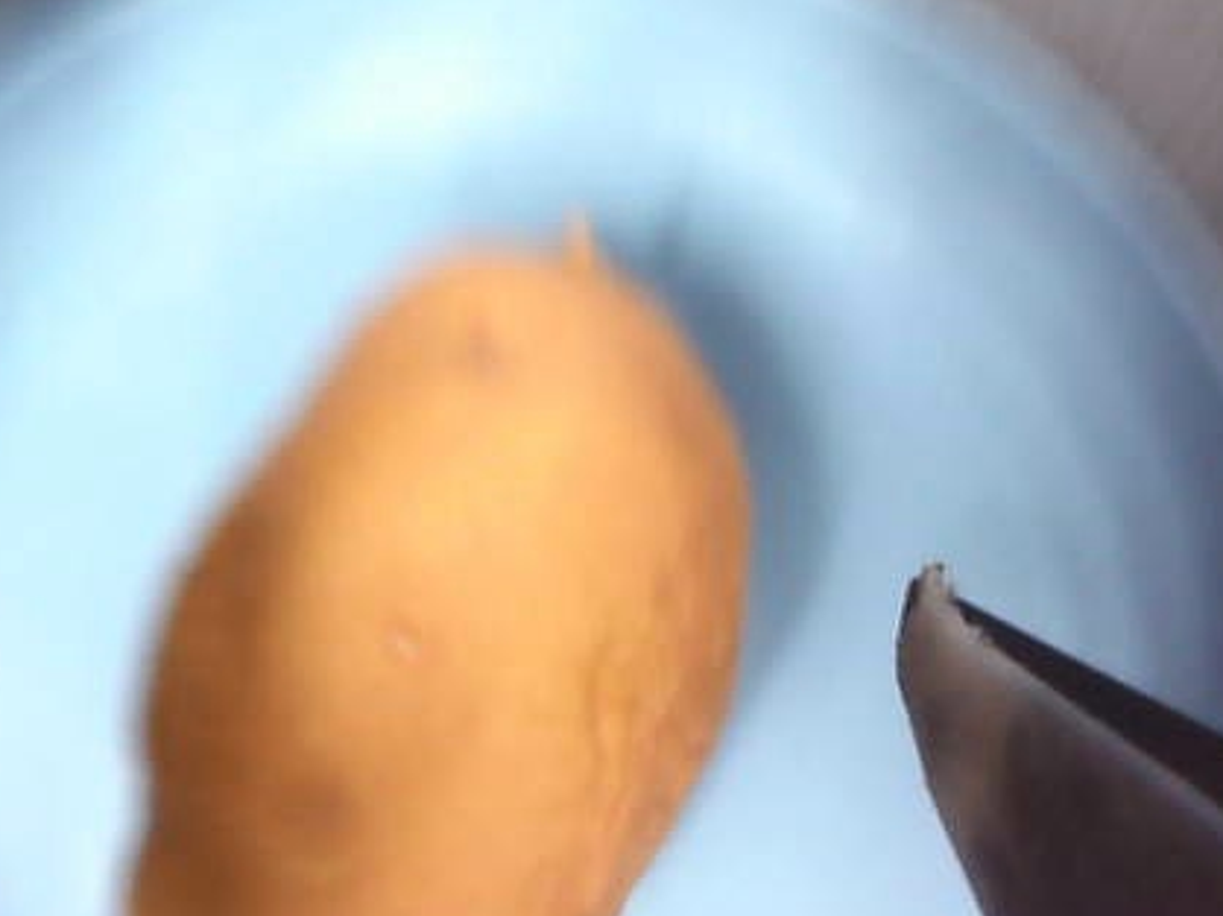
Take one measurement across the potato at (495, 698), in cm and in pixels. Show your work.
Real span ≈ 5.6 cm
Edge pixels: (206, 534), (682, 804)
Apparent span = √((682 - 206)² + (804 - 534)²) = 547 px
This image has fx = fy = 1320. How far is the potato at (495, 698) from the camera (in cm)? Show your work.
Distance from the camera = focal length × real span / apparent span = 1320 × 5.6 / 547 = 13.5 cm
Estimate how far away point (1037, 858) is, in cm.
9.7
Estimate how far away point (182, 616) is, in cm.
13.4
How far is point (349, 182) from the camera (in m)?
0.188
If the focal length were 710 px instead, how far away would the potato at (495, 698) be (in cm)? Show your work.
Distance from the camera = focal length × real span / apparent span = 710 × 5.6 / 547 = 7.3 cm
